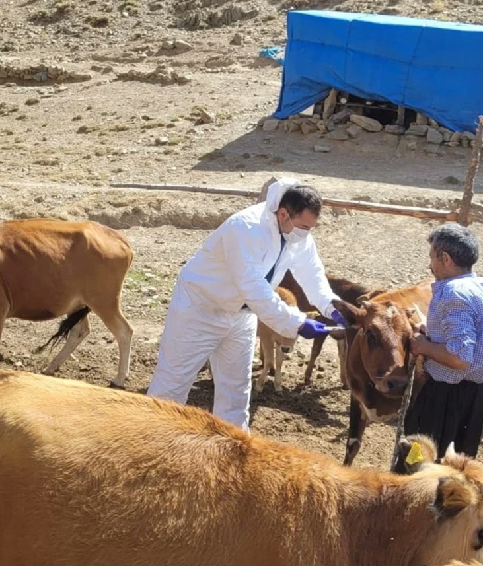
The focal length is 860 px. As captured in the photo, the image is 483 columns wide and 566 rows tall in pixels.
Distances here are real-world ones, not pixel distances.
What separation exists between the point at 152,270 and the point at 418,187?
267 inches

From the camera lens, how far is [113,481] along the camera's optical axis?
3797 mm

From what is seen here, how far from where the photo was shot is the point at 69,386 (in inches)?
165

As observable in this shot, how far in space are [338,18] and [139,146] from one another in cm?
561

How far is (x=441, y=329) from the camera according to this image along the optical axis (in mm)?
5319

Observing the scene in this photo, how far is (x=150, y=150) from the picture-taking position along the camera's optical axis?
18615mm

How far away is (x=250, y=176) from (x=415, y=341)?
1180cm

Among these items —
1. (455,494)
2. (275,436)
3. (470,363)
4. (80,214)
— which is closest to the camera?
(455,494)

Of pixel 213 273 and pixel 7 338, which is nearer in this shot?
pixel 213 273

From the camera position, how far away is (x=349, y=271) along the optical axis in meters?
12.5

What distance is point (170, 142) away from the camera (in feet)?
62.8

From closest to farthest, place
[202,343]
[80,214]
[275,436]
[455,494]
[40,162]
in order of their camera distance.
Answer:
[455,494] → [202,343] → [275,436] → [80,214] → [40,162]

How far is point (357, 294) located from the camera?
8959mm

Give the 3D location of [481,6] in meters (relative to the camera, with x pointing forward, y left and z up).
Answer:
(26.02, -7.24, 8.35)

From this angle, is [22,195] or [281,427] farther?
[22,195]

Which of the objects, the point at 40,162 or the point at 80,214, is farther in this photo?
the point at 40,162

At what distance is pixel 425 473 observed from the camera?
13.3 ft

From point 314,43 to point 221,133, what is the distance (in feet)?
10.2

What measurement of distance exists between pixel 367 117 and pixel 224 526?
56.0 ft

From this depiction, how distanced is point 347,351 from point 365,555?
331cm

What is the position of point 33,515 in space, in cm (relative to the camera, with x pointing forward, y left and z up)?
(375, 91, -101)

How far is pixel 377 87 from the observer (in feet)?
64.5

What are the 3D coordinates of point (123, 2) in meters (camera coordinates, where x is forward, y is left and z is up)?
(30.28, 4.13, 9.83)
